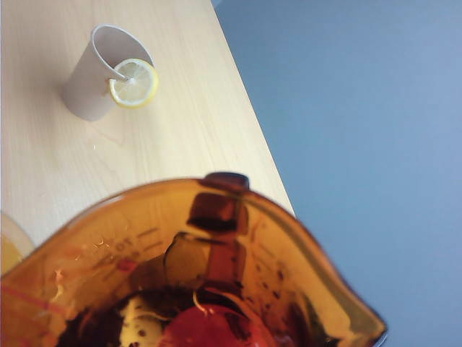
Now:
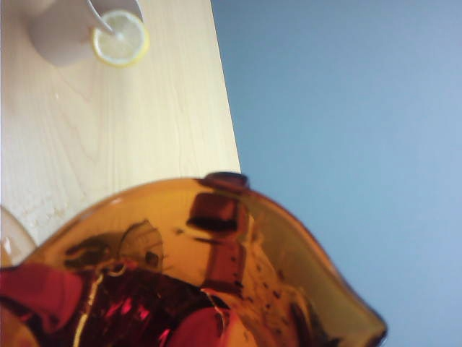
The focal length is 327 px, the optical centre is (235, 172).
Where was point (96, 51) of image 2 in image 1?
[115, 98]
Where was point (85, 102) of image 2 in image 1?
[120, 147]
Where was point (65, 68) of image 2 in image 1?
[98, 122]
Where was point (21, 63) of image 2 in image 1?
[59, 125]
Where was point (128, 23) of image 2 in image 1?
[137, 68]
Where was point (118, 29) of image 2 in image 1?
[130, 75]
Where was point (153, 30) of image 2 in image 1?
[173, 73]
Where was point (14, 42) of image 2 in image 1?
[51, 108]
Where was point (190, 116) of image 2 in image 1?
[222, 141]
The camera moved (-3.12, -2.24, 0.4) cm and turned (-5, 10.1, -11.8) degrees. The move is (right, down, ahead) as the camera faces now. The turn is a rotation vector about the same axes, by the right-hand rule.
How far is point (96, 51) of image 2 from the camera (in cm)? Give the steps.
Same point in image 1: (115, 98)
Lens distortion: small
Corrected for the turn = (115, 98) rotated by (5, -10.1, 11.8) degrees = (64, 28)
Shift in x = 64 - 96 = -32 px
Pixels from centre = 64 - 235 = -171 px
Depth = (focal length * move right - pixels from centre * move ahead) / shift = (327 * (-3.12) - (-171) * 0.4) / (-32) = (-1020.24 - (-68.4)) / (-32) = -951.84 / (-32) = 29.7 cm
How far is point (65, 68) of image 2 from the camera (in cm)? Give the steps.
Same point in image 1: (98, 122)
Lens distortion: small
Corrected for the turn = (98, 122) rotated by (5, -10.1, 11.8) degrees = (39, 49)
Shift in x = 39 - 65 = -26 px
Pixels from centre = 39 - 235 = -196 px
Depth = (focal length * move right - pixels from centre * move ahead) / shift = (327 * (-3.12) - (-196) * 0.4) / (-26) = (-1020.24 - (-78.4)) / (-26) = -941.84 / (-26) = 36.2 cm
